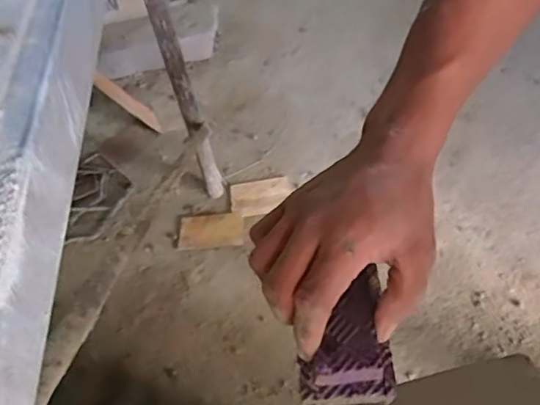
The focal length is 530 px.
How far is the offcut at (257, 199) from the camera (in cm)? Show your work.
Edge pixels: (230, 201), (293, 190)
Actual span ~ 16.9 cm
Span in pixels = sqrt((293 - 230)**2 + (201 - 190)**2) = 64 px
Distance from the camera = focal length * actual span / span in pixels = 530 * 16.9 / 64 = 140.0 cm
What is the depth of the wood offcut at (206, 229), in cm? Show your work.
Edge pixels: (178, 234), (244, 229)
Actual span ~ 16.7 cm
Span in pixels = sqrt((244 - 178)**2 + (234 - 229)**2) = 66 px
Distance from the camera = focal length * actual span / span in pixels = 530 * 16.7 / 66 = 134.1 cm
